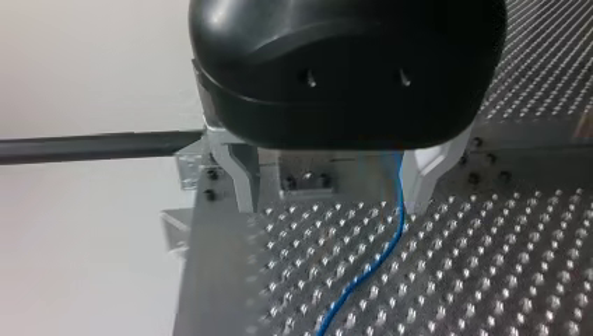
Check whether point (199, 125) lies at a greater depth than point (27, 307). yes
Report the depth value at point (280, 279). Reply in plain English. Point (280, 279) has a depth from the camera of 30.3 centimetres.
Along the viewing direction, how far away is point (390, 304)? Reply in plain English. In camera coordinates, point (390, 304) has a depth of 28.8 centimetres.
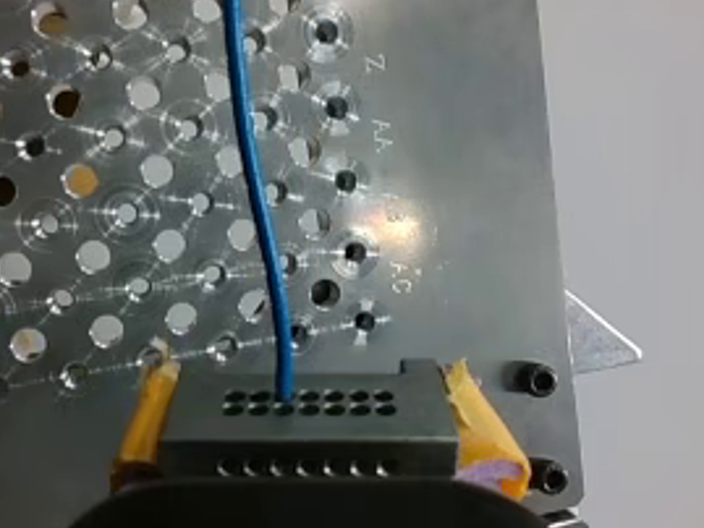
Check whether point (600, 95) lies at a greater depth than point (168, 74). yes
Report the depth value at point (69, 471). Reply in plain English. Point (69, 471) has a depth from the camera of 20.4 centimetres.
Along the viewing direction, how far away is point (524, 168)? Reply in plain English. In camera coordinates, point (524, 168) has a depth of 23.1 centimetres.
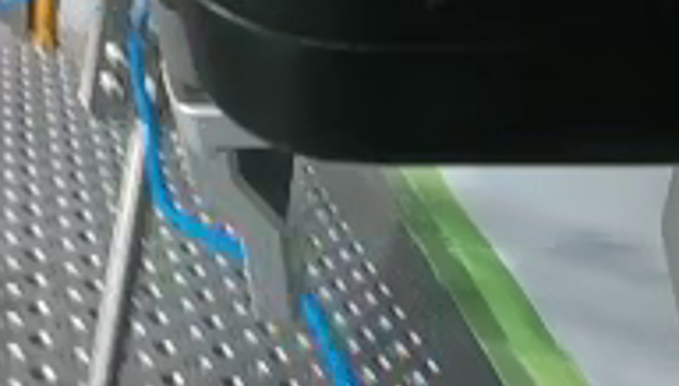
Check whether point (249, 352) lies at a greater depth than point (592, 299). no
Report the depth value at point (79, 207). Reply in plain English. Point (79, 207) has a depth from the camera of 45.6 centimetres.
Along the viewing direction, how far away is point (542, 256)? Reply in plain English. In camera coordinates, point (542, 256) has a depth of 54.7 centimetres.
